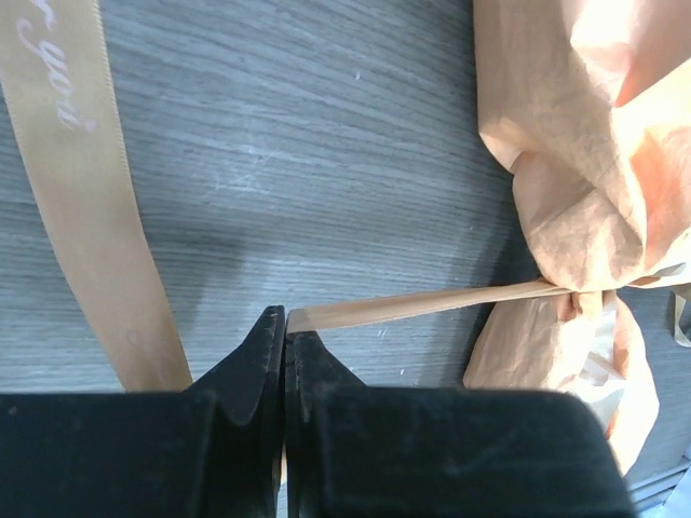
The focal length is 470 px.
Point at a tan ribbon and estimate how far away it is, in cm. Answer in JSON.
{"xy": [44, 32], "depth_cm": 11.0}
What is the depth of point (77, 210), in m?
0.130
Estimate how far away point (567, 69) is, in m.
0.143
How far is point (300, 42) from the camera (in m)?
0.141
